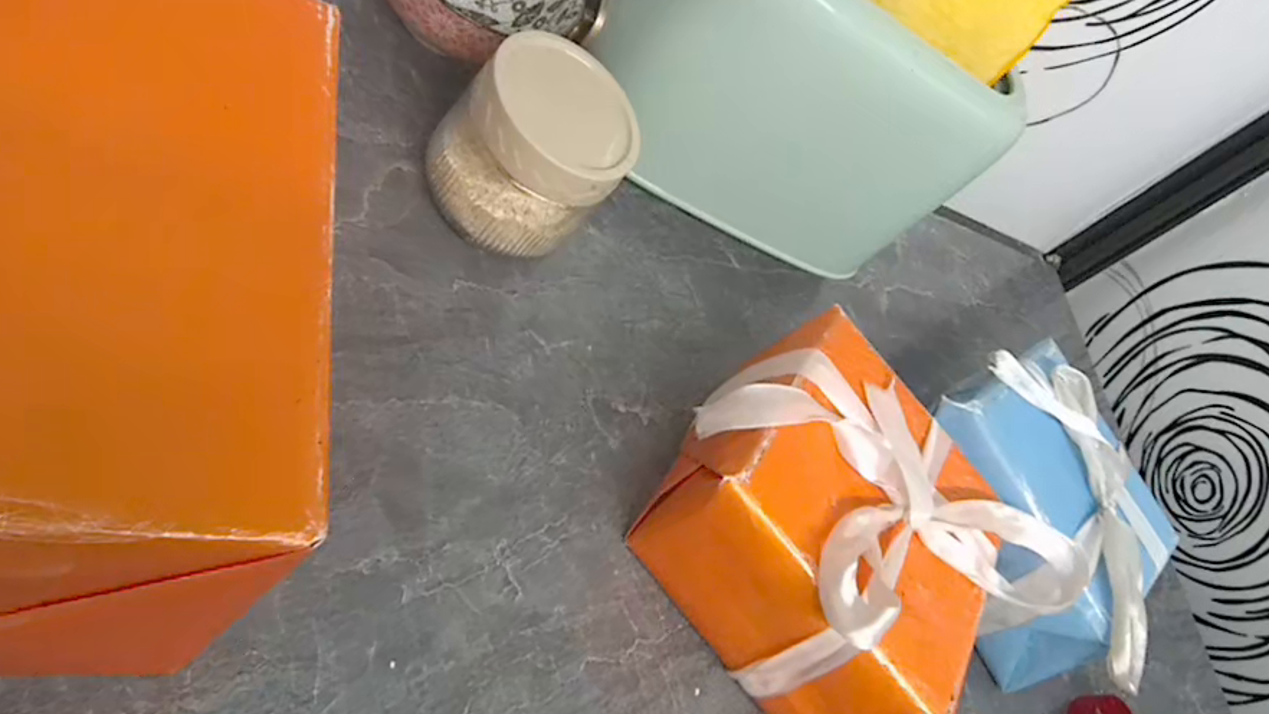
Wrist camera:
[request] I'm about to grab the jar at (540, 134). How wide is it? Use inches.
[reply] 3.9 inches
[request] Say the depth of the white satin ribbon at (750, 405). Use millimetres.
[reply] 414 millimetres
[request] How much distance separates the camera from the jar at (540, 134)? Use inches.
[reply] 16.4 inches
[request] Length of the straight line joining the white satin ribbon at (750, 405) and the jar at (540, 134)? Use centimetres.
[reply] 14.2 centimetres
